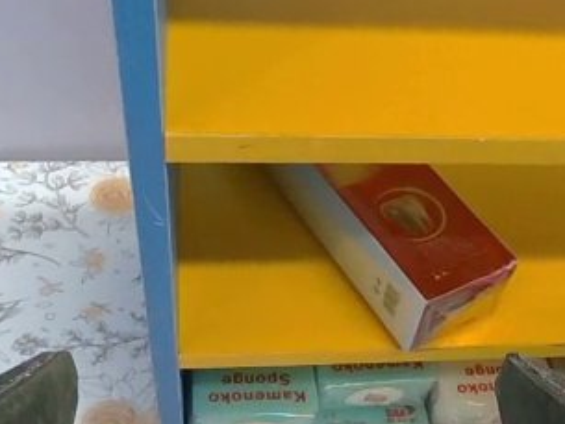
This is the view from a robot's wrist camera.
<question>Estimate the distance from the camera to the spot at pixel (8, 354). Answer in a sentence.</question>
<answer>The camera's distance to the spot at pixel (8, 354) comes out to 47.9 cm.</answer>
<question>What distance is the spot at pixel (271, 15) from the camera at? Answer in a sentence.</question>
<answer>As far as I can tell, the spot at pixel (271, 15) is 27.8 cm from the camera.</answer>
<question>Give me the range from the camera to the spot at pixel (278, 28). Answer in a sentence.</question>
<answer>From where the picture was taken, the spot at pixel (278, 28) is about 27.3 cm away.</answer>
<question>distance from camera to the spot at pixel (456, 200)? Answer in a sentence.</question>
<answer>Along the camera's viewing axis, the spot at pixel (456, 200) is 35.0 cm out.</answer>
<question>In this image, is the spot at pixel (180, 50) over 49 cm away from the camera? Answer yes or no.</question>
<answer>No.</answer>
